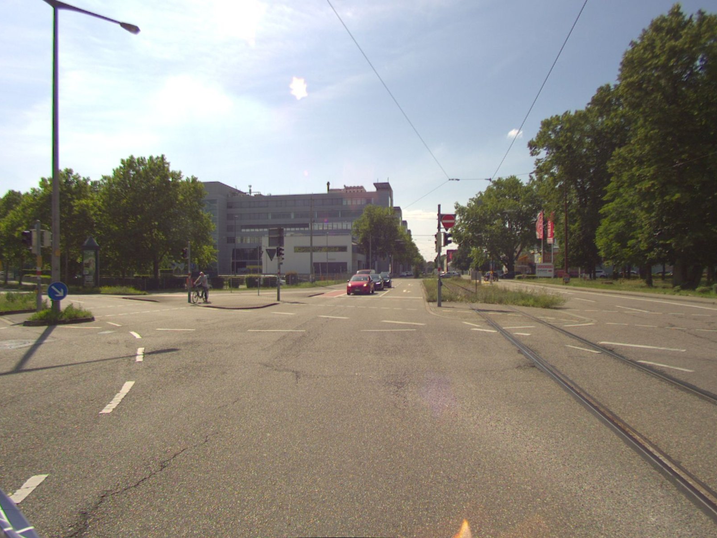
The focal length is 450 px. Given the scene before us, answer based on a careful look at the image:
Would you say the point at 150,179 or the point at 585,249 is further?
the point at 585,249

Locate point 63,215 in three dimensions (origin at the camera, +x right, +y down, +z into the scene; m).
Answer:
(-30.84, -5.39, 45.76)

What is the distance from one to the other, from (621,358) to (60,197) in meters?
53.6

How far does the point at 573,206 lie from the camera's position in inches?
2246

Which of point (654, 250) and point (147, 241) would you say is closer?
point (654, 250)

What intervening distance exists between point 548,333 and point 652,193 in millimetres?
30660

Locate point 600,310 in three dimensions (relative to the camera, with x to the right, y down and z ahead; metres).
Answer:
(9.42, 1.60, 17.79)

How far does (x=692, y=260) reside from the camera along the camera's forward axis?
1422 inches

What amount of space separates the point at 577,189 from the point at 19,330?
61.8 metres

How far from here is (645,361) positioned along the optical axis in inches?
297

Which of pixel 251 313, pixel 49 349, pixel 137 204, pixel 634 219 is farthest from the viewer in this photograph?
pixel 137 204

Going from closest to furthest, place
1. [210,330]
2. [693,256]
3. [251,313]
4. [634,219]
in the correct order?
[210,330] → [251,313] → [693,256] → [634,219]

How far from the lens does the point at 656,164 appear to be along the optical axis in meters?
34.3

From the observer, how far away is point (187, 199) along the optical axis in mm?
52806

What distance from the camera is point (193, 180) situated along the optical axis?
178ft

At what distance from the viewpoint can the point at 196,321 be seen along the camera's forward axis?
48.7 feet

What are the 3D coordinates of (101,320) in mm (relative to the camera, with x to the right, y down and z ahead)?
(-9084, 1774, 15526)

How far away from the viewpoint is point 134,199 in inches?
1969

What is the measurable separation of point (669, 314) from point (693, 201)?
29.1m

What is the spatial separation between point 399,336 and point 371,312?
724cm

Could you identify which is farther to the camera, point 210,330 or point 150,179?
point 150,179

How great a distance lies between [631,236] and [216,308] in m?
36.6

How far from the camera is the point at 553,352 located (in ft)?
27.6
